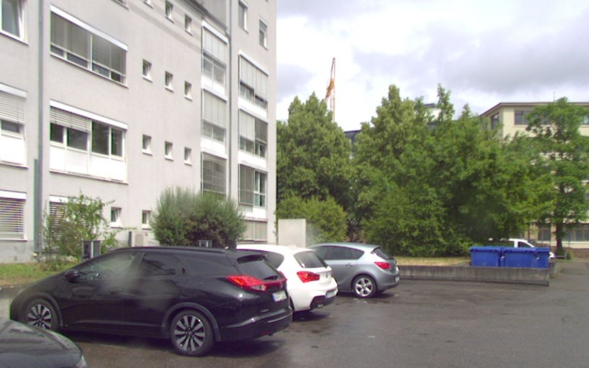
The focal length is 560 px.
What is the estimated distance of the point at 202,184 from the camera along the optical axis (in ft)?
90.5

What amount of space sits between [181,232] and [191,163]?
939 centimetres

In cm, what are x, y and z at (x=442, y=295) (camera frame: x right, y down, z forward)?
(434, 321, 1646)

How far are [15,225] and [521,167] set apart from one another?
22.5 meters

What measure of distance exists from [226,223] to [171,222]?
78.1 inches

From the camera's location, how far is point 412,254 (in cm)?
2797

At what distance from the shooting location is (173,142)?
2522 centimetres

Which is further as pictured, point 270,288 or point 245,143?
point 245,143

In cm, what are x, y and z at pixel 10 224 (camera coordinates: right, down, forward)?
(-860, 118, 1625)

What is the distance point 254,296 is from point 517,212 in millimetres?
23299

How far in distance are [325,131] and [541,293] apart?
31892 mm

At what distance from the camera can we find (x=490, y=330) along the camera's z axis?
9769 millimetres

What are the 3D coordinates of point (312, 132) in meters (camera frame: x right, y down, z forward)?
(1.40, -4.11, 46.53)

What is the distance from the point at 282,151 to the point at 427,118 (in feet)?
60.6

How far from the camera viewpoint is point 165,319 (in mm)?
7214

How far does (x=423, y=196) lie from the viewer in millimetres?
28606

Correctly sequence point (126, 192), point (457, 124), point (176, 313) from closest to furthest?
point (176, 313), point (126, 192), point (457, 124)

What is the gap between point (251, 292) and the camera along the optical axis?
23.5 feet

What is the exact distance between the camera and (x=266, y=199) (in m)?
35.7

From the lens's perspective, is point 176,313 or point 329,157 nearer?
point 176,313

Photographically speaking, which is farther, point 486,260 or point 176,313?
point 486,260

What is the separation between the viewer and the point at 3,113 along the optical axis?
16.3m

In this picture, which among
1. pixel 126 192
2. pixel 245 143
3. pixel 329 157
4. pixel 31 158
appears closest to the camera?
pixel 31 158
